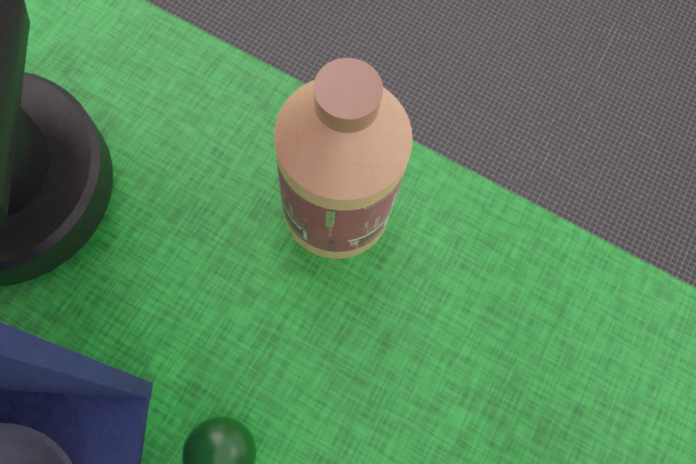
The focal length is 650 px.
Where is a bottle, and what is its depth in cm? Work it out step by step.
Location: (341, 159)
Edges: (277, 165), (410, 150)
Size in the image = sqrt((410 - 277)^2 + (165 - 150)^2) = 134 px
Physical size ≈ 6.6 cm
Distance = focal length * physical size / size in the image = 650 * 6.6 / 134 = 32.0 cm
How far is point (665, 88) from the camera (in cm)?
117.8
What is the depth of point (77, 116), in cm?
39.4
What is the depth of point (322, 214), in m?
0.337
